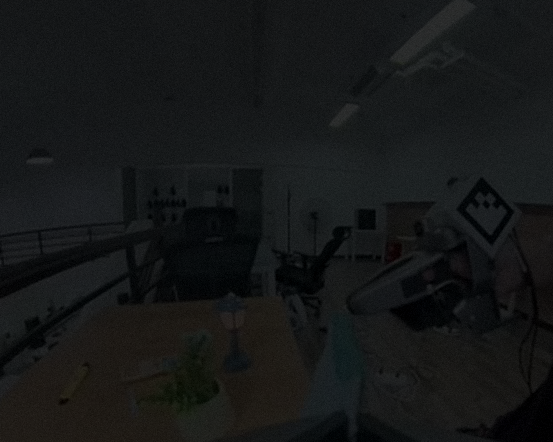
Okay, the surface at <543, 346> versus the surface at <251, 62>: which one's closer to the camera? surface at <543, 346>
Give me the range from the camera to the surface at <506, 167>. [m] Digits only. 2.58
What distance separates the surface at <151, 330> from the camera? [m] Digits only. 0.87
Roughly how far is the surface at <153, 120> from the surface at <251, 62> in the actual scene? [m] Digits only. 2.69
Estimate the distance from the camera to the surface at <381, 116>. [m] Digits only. 5.25
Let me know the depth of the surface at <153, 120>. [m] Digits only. 5.50
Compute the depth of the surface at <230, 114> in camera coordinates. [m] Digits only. 5.62
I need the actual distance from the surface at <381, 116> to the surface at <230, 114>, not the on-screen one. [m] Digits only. 3.06
